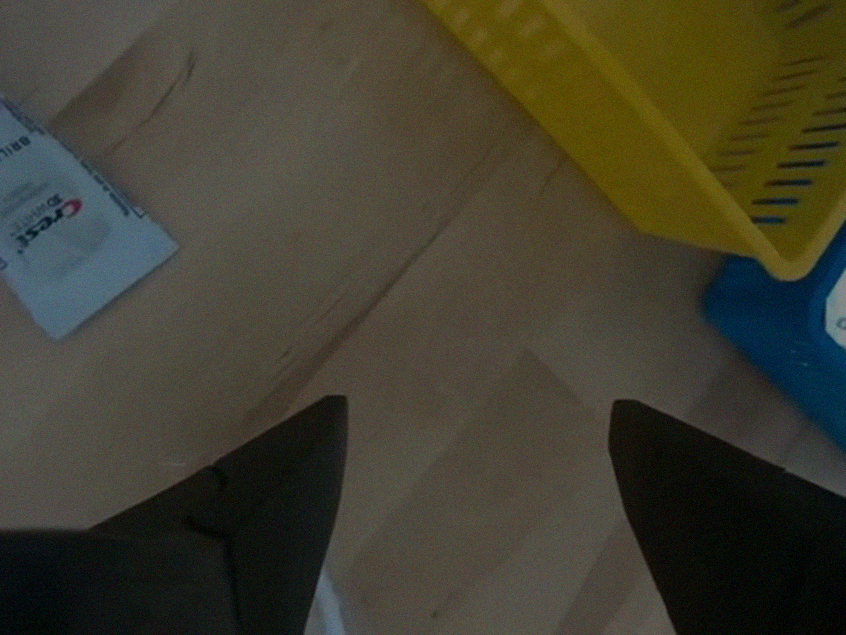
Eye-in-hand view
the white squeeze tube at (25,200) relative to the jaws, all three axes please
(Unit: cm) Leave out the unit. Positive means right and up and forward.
-10.7, 3.6, 3.9
